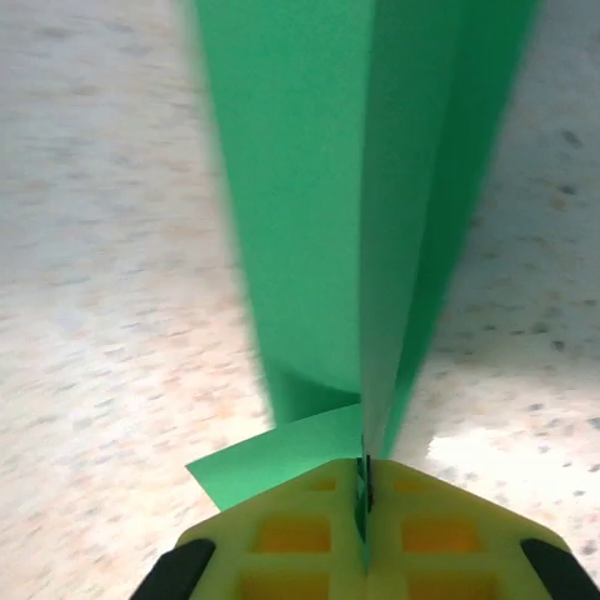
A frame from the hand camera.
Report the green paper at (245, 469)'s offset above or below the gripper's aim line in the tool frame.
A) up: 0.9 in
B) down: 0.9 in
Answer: B)
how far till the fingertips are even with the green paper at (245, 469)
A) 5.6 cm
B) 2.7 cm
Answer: B)
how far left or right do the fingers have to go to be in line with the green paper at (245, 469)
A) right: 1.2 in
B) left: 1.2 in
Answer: B)
